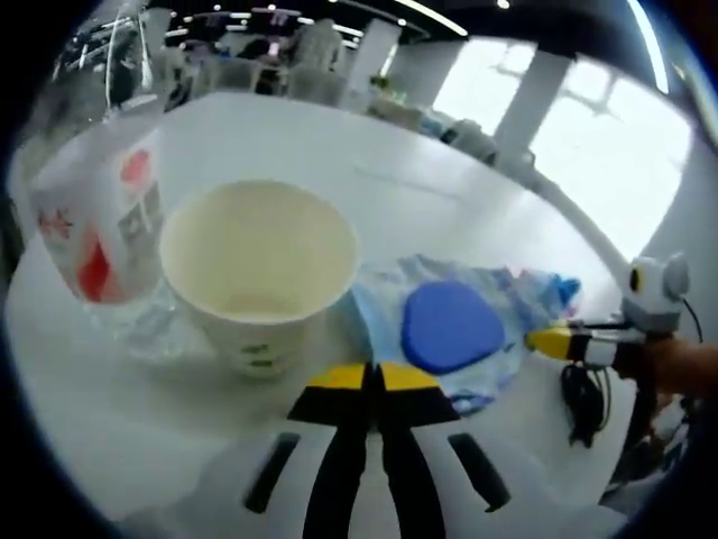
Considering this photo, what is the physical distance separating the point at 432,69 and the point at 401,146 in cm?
468.2

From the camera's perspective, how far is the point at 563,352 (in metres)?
0.149

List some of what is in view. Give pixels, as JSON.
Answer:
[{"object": "water bottle", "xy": [95, 220]}, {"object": "paper cup", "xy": [260, 270]}]

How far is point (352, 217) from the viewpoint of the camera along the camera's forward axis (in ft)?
0.811

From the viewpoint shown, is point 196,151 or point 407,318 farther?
point 196,151

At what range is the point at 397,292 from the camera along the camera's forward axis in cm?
16.5

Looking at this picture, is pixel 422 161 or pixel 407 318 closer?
pixel 407 318

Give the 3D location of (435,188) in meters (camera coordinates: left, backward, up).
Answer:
(-0.127, -0.421, 0.144)

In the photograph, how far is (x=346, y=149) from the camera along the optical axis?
1.314 ft

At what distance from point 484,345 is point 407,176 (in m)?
0.329

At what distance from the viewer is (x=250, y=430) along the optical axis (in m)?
0.086

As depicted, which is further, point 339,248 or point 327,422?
point 339,248

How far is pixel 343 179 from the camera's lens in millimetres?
307

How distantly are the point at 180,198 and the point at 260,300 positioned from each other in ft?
0.511

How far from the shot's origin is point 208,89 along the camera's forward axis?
4.750ft

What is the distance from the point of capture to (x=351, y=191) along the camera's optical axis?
288mm

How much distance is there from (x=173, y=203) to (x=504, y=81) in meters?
3.907

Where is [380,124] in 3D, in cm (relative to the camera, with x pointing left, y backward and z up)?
(-4.3, -73.7, 49.5)
